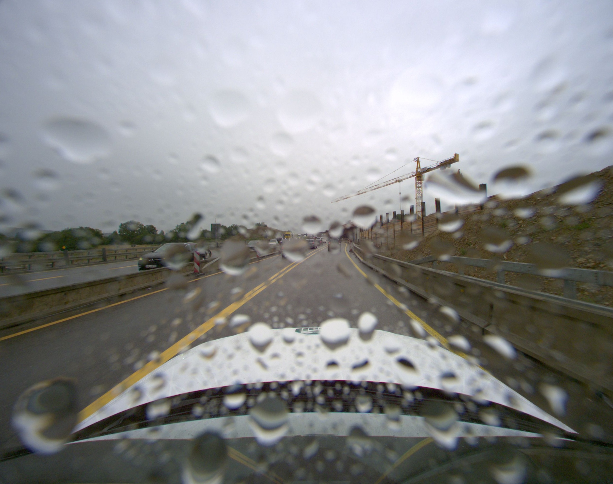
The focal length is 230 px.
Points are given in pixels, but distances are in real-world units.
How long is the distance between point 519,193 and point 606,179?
830 centimetres

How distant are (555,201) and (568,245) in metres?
5.08

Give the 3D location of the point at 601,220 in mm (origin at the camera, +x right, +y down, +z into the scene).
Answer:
(9200, -639, 7268)

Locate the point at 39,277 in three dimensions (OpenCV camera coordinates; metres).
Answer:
(-13.45, 1.79, 11.36)

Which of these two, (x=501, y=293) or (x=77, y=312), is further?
(x=77, y=312)

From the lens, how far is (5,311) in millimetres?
4259

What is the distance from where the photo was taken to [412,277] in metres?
8.28

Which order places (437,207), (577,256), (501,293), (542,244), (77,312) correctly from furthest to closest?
(437,207)
(542,244)
(577,256)
(77,312)
(501,293)

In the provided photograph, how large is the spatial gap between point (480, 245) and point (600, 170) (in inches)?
208

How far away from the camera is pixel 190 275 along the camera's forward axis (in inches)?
419

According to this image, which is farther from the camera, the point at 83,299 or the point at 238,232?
the point at 238,232

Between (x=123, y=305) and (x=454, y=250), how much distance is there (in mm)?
14738

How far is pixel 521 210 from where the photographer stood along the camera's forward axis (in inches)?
447

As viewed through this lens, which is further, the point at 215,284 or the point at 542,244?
the point at 215,284

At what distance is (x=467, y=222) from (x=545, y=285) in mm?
8888

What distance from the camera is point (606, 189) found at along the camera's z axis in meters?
8.39

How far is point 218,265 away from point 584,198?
50.7ft

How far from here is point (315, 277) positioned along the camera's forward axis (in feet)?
31.5

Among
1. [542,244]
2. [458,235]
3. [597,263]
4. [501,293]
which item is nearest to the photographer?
[501,293]

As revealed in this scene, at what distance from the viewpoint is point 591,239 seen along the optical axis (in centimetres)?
684

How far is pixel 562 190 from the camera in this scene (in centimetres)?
1032

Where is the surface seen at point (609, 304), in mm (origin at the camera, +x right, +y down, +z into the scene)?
(6276, 1321, 4819)

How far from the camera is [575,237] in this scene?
733 cm
